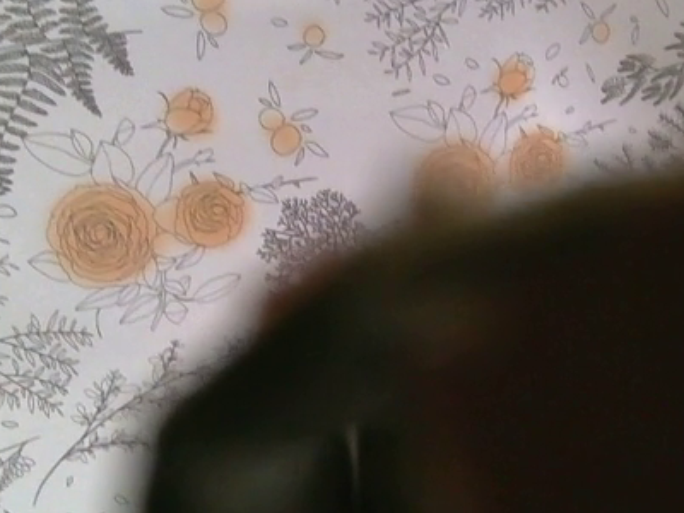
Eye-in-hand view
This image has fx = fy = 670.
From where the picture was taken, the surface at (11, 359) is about 26.0 centimeters away.
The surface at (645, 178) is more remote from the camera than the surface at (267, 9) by 5.7 centimeters.
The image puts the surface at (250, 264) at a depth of 27.7 centimeters.
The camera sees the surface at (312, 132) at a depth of 27.3 centimeters.
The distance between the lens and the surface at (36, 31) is 24.1 centimeters.
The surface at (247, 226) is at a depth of 27.4 centimeters.
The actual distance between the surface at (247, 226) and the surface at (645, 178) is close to 19.2 centimeters.
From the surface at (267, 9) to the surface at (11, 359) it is 16.9 centimeters.
